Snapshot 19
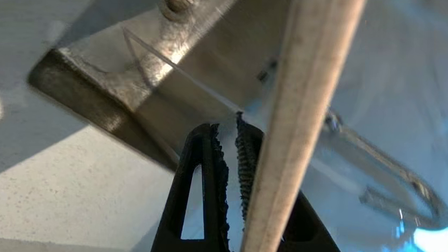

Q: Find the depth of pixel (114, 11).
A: 54.3cm
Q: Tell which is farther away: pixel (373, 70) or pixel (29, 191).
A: Pixel (373, 70)
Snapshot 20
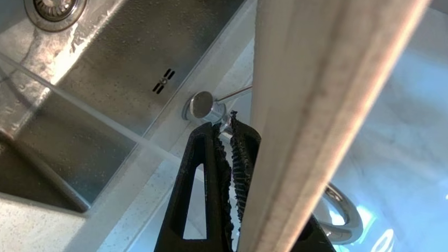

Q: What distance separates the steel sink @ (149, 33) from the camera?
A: 62.1cm
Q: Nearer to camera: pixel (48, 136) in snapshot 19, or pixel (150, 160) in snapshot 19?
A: Pixel (48, 136) in snapshot 19
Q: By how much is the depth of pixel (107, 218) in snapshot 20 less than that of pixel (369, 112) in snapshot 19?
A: 13.0cm
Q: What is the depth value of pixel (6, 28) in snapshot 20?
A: 47.5cm
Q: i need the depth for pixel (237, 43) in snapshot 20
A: 63.7cm
